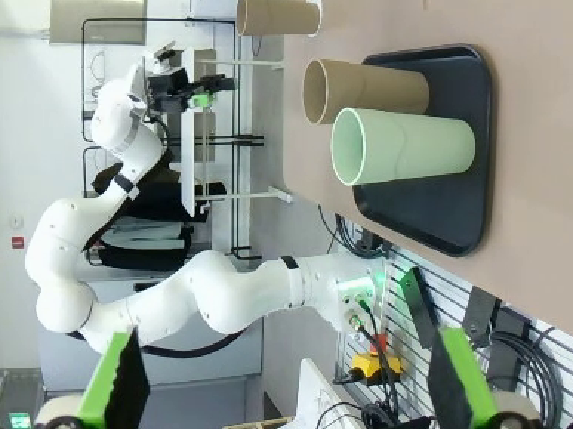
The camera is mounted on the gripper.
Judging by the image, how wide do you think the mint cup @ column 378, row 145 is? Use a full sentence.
The width of the mint cup @ column 378, row 145 is 2.8 in.
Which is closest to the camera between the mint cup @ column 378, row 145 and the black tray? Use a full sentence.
Of the mint cup @ column 378, row 145 and the black tray, the shallower in depth is the mint cup.
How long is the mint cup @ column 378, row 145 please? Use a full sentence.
Tip to tip, the mint cup @ column 378, row 145 measures about 6.9 in.
